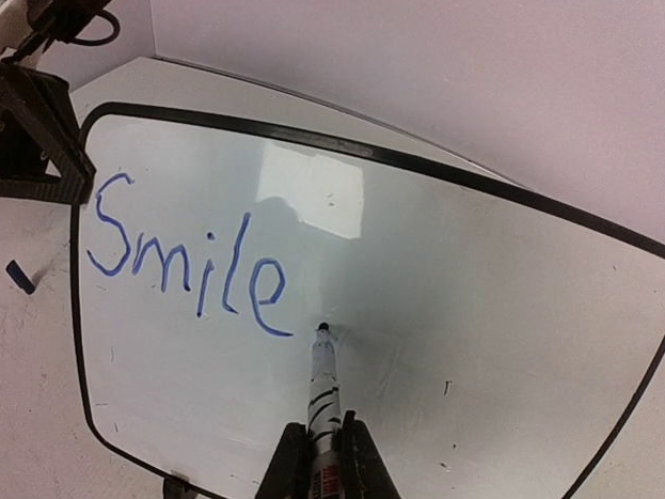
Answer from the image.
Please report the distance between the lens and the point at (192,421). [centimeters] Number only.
17.0
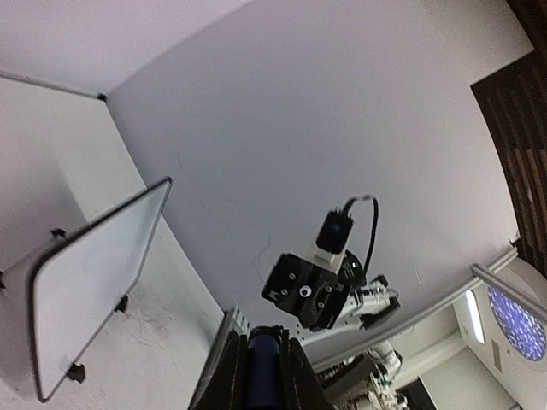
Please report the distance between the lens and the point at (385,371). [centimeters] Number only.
179.5
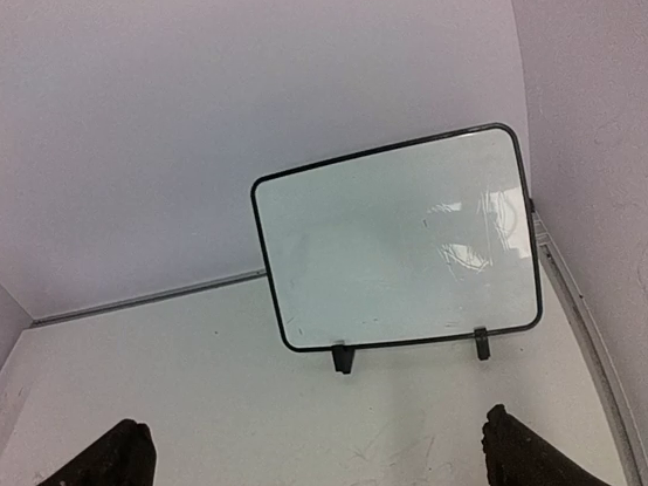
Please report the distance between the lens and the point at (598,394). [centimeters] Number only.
31.4
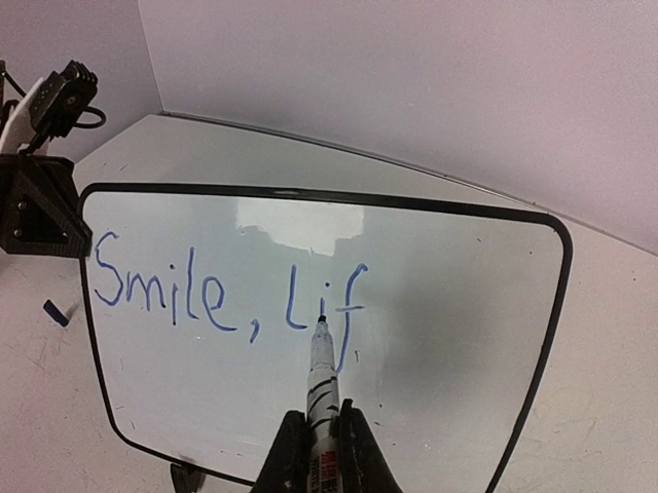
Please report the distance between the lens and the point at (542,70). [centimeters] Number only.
36.9
